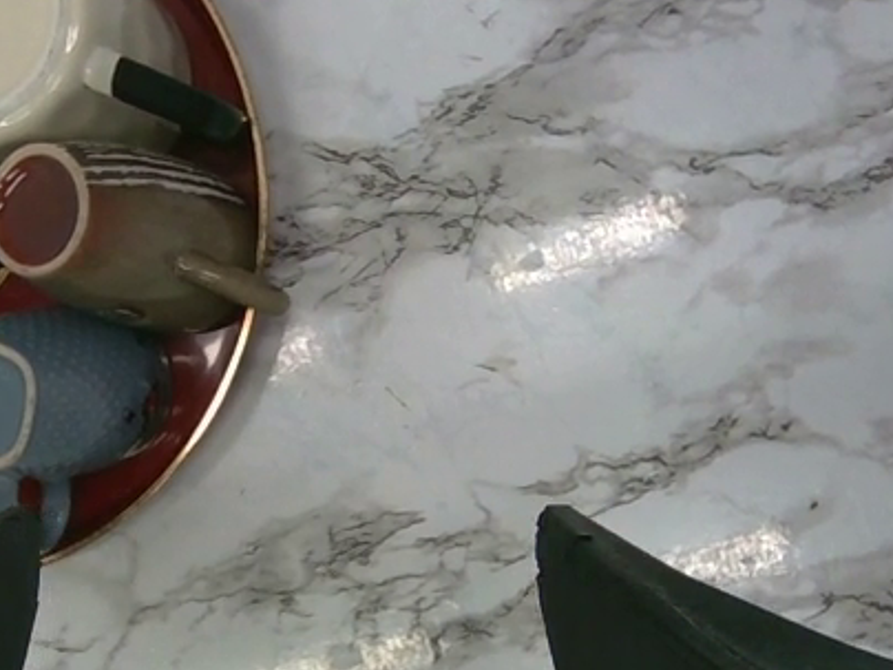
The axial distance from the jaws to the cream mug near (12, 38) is 18.7 centimeters.
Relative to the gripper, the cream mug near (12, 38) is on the left.
